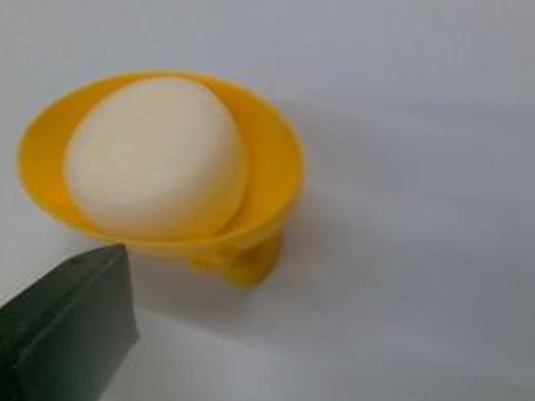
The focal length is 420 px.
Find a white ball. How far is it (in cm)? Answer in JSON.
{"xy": [154, 167], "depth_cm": 14.4}
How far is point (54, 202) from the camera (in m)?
0.163
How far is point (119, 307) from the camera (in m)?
0.081
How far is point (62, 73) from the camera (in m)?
0.283
